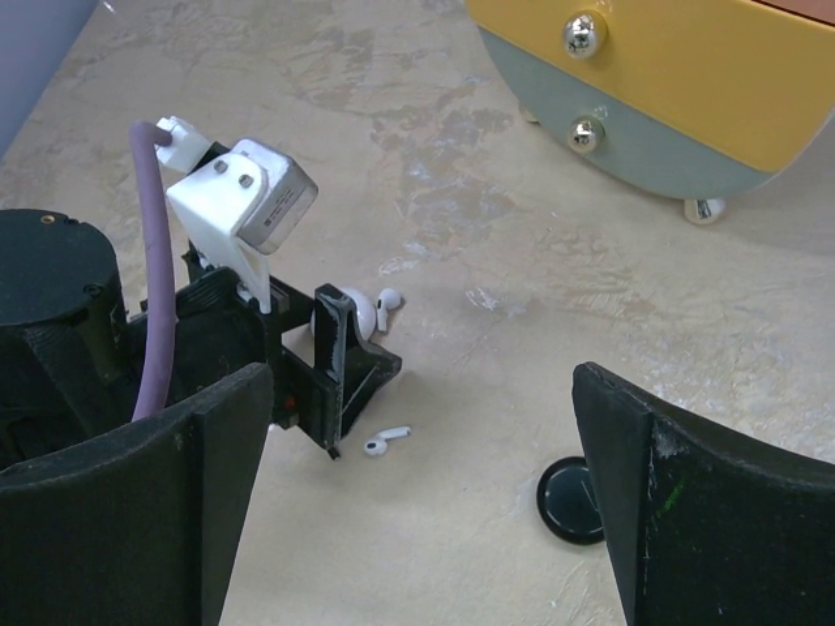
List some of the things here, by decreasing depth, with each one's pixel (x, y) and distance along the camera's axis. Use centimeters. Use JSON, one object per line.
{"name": "white wireless earbud", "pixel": [389, 299], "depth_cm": 37.9}
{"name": "black round disc", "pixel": [565, 501], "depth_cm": 29.1}

